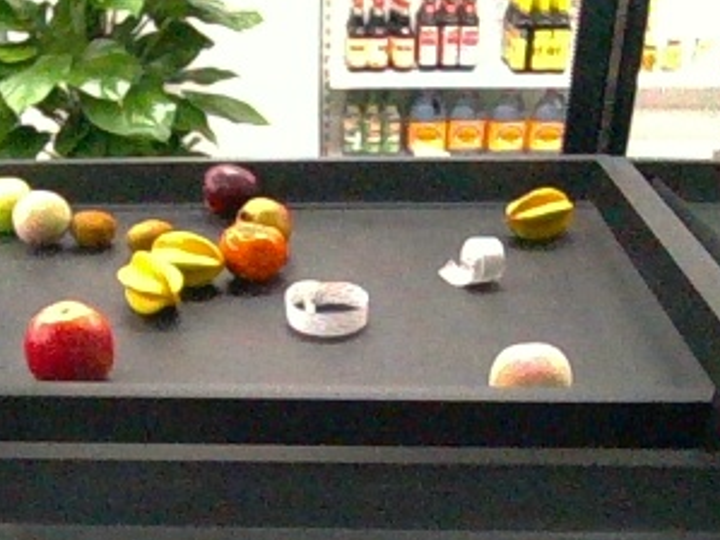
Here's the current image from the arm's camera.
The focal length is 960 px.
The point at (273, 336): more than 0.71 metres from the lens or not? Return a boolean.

True

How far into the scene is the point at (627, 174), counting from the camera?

1.52 metres

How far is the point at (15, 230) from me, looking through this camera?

1.38 metres

